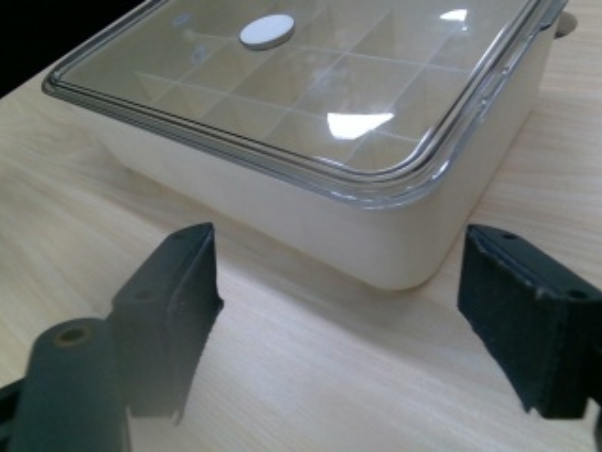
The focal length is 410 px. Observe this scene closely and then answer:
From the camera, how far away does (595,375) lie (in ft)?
0.225

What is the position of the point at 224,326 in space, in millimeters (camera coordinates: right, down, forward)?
(-41, 55, 223)

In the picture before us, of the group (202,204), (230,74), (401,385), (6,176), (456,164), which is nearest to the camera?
(456,164)

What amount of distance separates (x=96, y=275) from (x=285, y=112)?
0.537 ft

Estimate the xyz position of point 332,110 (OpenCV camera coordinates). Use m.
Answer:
(0.021, -0.077, 0.273)

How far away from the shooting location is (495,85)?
0.171 meters

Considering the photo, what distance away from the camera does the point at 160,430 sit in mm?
195

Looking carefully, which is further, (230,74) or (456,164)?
(230,74)

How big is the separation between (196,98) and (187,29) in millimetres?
103

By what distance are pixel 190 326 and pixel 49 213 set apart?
310 millimetres

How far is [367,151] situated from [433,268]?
7.1cm

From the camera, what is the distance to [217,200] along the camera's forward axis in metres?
0.254

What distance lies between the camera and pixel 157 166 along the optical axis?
0.276m

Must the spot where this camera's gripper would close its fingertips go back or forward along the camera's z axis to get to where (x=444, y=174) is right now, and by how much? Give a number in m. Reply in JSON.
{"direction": "forward", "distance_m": 0.036}

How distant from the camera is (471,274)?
0.095 metres

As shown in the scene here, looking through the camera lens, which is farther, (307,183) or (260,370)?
(260,370)

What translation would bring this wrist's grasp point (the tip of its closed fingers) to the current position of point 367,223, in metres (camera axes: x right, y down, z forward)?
(0.017, -0.008, 0.049)

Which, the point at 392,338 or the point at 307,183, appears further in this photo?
the point at 392,338

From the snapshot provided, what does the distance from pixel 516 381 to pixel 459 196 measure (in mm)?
118

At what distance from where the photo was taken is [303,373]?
195mm

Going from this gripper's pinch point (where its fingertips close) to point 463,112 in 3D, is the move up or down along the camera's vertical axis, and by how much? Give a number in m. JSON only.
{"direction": "up", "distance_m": 0.052}

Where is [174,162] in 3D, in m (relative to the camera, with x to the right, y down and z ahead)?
(-0.077, -0.038, 0.250)

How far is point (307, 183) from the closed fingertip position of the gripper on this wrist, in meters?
0.054

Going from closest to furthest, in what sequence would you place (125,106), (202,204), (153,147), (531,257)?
(531,257)
(125,106)
(153,147)
(202,204)

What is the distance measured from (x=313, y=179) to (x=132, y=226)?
183 millimetres

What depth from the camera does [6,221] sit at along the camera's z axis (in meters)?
0.340

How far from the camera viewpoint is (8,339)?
0.841 feet
